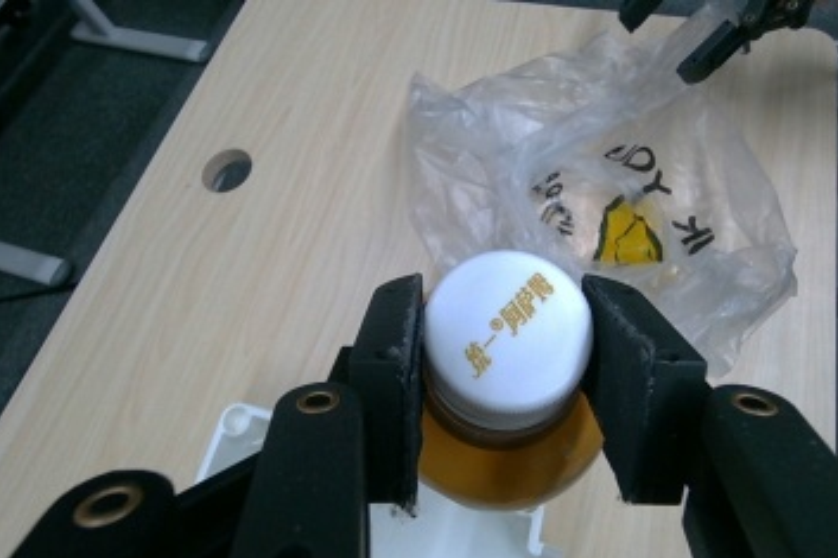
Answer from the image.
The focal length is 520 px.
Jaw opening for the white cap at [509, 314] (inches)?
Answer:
1.1 inches
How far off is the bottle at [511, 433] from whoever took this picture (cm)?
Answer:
9.4 centimetres
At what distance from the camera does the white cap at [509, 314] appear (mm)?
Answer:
90 millimetres
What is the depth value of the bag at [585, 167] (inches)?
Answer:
16.3 inches
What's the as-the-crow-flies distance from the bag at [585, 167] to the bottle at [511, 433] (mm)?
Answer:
355 millimetres
